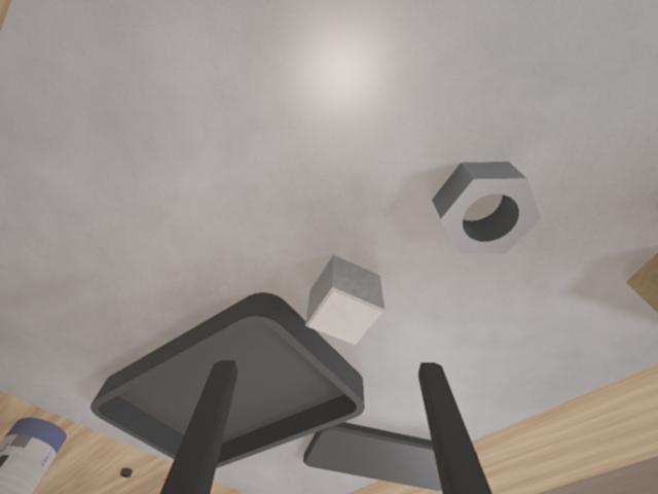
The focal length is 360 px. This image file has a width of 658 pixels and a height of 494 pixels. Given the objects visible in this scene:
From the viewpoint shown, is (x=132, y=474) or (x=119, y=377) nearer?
(x=119, y=377)

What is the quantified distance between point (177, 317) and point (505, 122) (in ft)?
0.707

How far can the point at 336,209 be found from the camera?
0.184 m

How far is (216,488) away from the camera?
36.8 cm

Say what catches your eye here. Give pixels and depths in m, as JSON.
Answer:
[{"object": "nut", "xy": [498, 222], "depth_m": 0.174}, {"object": "phone", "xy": [374, 455], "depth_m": 0.304}, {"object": "tray", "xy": [263, 388], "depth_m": 0.265}, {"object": "block", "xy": [344, 301], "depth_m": 0.178}]

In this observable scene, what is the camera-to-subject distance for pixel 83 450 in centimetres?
33.2

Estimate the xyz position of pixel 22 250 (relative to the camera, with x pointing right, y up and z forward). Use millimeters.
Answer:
(-176, -2, 205)

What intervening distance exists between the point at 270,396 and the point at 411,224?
174mm

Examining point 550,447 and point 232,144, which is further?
point 550,447

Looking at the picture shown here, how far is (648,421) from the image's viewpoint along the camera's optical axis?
27.9 centimetres

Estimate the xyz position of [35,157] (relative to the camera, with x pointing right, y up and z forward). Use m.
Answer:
(-0.143, 0.043, 0.174)

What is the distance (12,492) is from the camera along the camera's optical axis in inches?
10.52

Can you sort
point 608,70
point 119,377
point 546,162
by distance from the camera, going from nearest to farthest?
point 608,70
point 546,162
point 119,377

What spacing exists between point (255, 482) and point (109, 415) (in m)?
0.168

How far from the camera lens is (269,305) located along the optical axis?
20.9cm

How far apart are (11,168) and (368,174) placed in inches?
6.95

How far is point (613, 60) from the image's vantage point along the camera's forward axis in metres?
0.143

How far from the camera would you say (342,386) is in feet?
0.763
